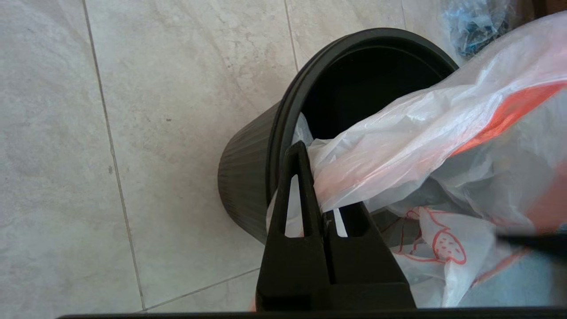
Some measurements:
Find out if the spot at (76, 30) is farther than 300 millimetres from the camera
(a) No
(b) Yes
b
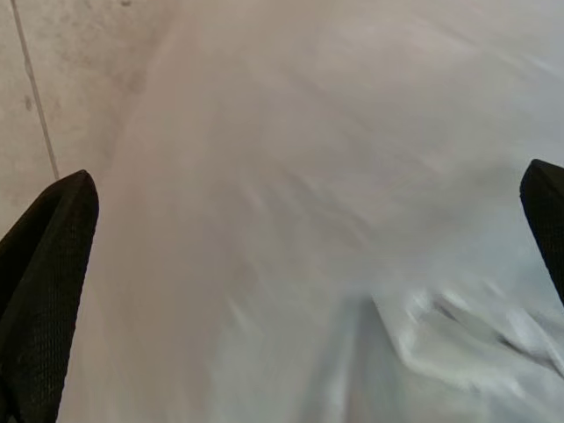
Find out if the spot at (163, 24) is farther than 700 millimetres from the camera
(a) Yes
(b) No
b
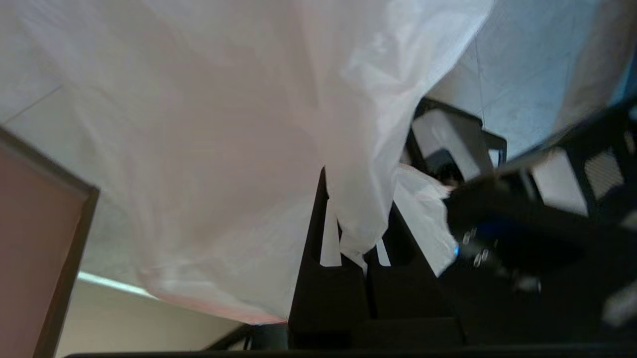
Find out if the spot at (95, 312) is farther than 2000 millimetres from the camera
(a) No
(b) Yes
a
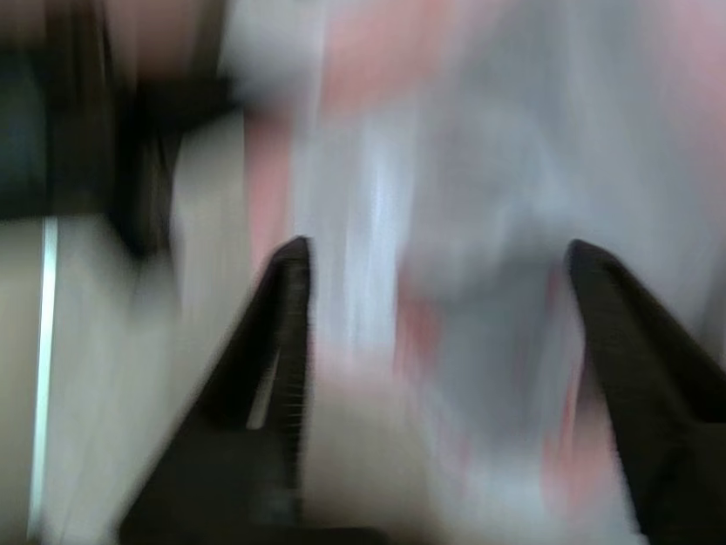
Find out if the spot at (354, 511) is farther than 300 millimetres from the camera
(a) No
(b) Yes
b
